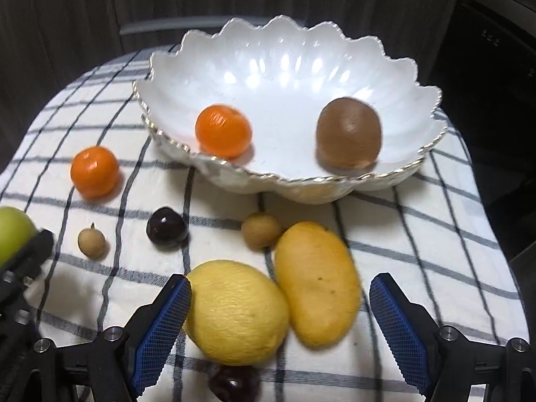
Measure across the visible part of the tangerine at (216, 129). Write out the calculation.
True span ≈ 4.8 cm
Endpoints: (195, 123), (251, 140)
Span in pixels = √((251 − 195)² + (140 − 123)²) = 59 px
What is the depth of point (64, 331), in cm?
13.6
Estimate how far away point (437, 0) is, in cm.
53.0
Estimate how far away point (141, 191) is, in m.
0.217
